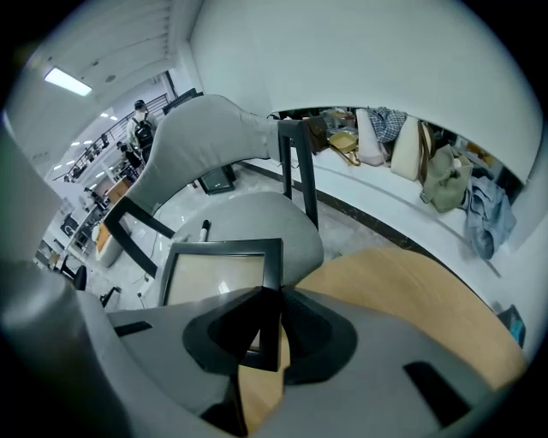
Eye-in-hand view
Q: What is the distance between the camera and the black-and-white marker? Don't use digits.
A: Thirty-three centimetres.
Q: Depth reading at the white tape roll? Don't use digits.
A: No white tape roll in view.
Q: Tell me how far into the scene the spot at pixel (347, 298) sits, measured from the camera. Don't use digits.
A: Sixteen centimetres.
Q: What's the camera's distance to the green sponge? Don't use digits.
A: Not found.
